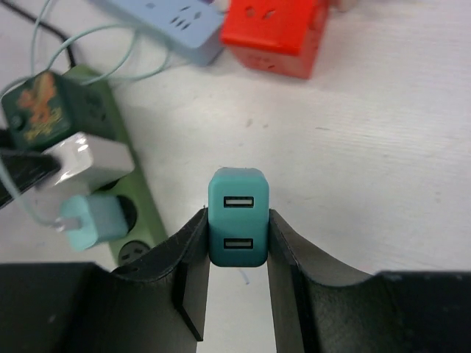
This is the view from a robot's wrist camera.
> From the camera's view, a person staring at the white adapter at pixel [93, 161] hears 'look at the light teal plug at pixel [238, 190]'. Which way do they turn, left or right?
right
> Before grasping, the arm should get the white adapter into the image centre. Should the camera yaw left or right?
left
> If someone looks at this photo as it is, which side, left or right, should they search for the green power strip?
left
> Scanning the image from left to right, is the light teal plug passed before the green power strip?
no
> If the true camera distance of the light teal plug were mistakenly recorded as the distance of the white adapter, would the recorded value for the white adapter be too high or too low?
too low
